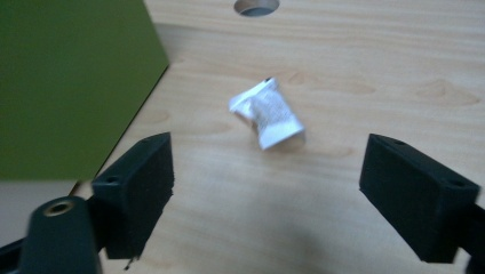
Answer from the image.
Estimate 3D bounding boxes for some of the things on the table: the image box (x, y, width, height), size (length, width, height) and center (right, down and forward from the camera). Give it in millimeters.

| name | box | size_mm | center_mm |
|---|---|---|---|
| white wrapped candy | [229, 78, 75, 72] | [62, 40, 22] | [18, -18, 172] |

